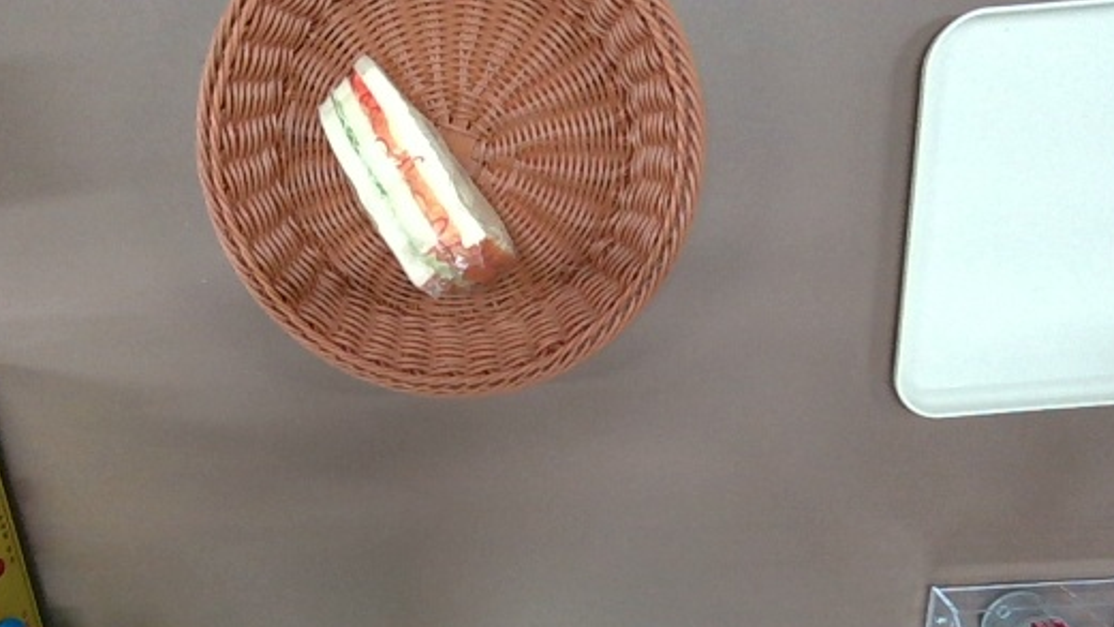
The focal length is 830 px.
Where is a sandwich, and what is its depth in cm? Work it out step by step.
Pixel: (413, 182)
Opposite edges: (363, 208), (450, 150)
Span in the image = √((450 - 363)² + (208 - 150)²) = 105 px
Physical span ≈ 5.8 cm
Distance = focal length × physical span / span in the image = 830 × 5.8 / 105 = 45.8 cm
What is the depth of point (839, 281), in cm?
56.0
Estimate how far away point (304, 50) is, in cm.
50.1
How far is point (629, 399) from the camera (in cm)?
59.0
